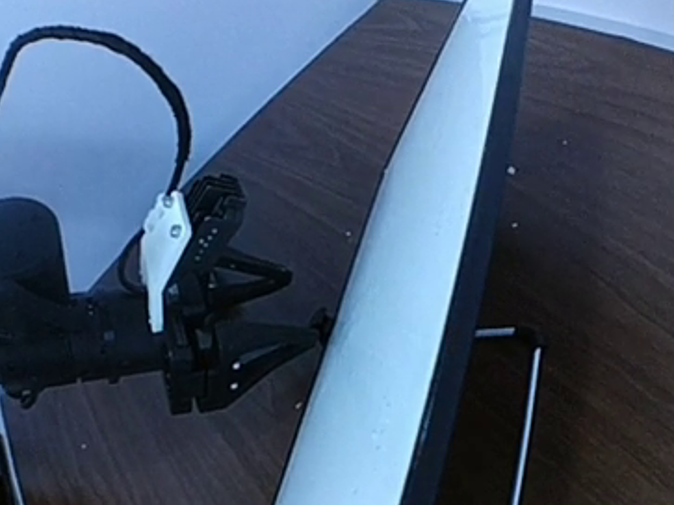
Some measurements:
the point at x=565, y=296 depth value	38.0 cm
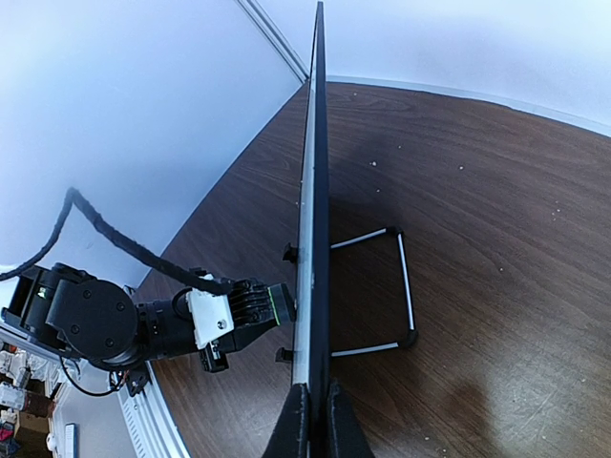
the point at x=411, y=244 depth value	38.1 cm
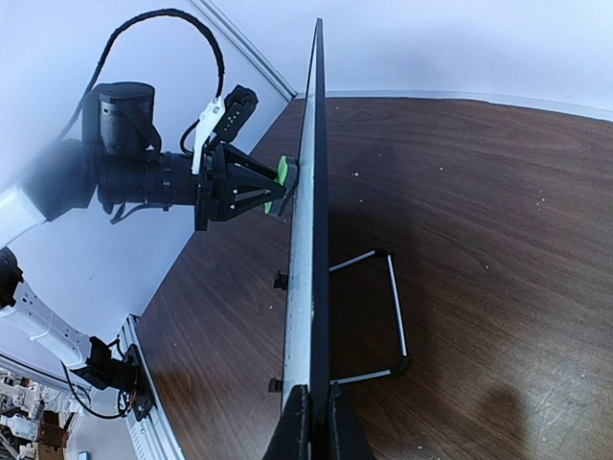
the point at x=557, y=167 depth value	29.9 cm
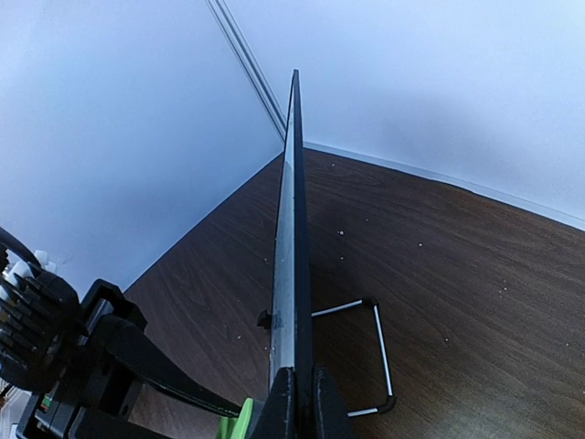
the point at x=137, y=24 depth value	54.9 cm
